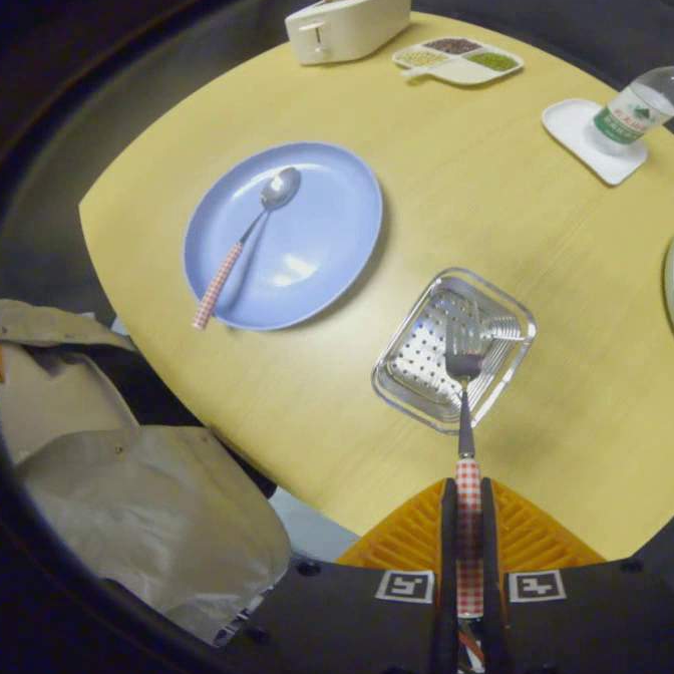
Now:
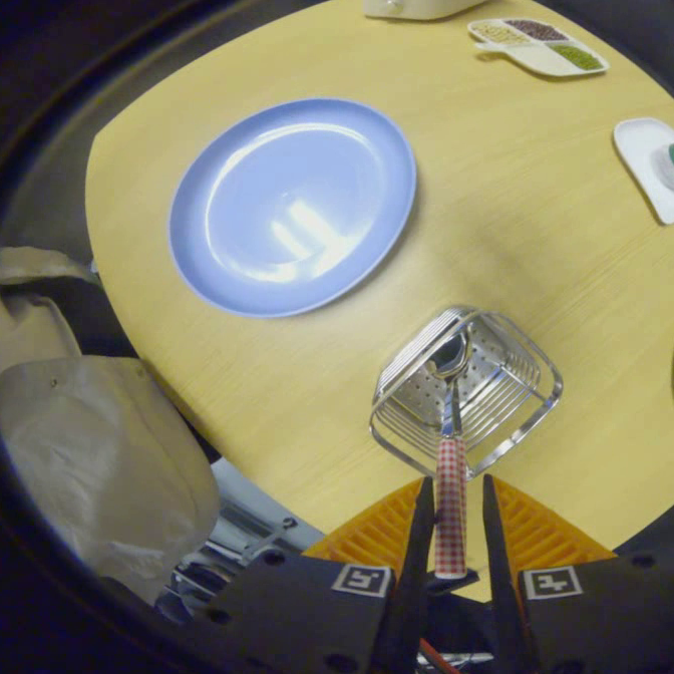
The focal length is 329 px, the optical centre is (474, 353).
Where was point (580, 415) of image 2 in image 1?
[588, 374]
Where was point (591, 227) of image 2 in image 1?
[543, 202]
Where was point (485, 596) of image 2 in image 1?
hidden
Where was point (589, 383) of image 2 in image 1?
[586, 341]
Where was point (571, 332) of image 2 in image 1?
[553, 296]
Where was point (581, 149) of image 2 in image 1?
[515, 141]
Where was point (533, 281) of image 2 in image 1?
[504, 257]
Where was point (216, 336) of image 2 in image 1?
[238, 357]
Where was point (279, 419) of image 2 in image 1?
[306, 424]
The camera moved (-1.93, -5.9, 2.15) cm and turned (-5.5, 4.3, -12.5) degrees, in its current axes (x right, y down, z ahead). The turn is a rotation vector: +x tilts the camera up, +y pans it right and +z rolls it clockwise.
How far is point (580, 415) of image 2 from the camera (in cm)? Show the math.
Same point in image 1: (588, 374)
Lens distortion: too large to triangulate
Depth ≈ 33.0 cm
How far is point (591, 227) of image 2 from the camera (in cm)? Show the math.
Same point in image 1: (543, 202)
Lens distortion: too large to triangulate
Depth ≈ 28.4 cm
